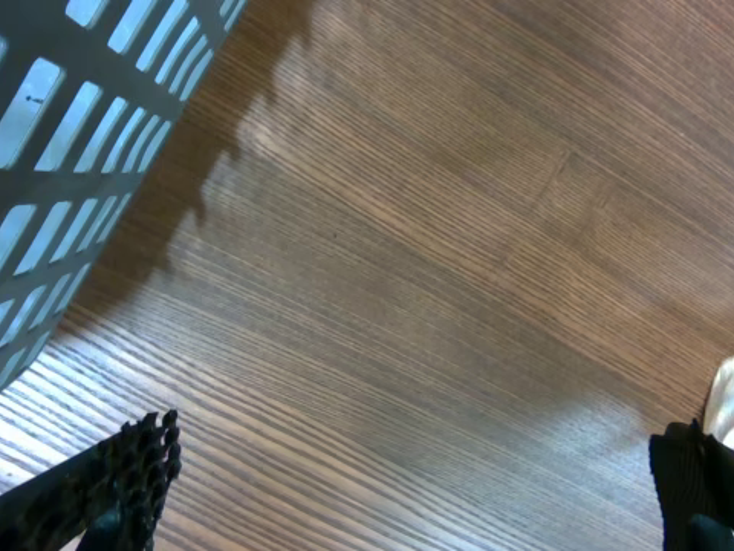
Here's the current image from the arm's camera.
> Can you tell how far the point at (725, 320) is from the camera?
31.5 centimetres
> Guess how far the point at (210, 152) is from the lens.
27.7 centimetres
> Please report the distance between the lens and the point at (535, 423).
31.4 centimetres
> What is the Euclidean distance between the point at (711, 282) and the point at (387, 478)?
24.9 centimetres
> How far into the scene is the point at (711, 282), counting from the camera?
31.1 centimetres
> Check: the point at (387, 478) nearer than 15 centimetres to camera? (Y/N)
N
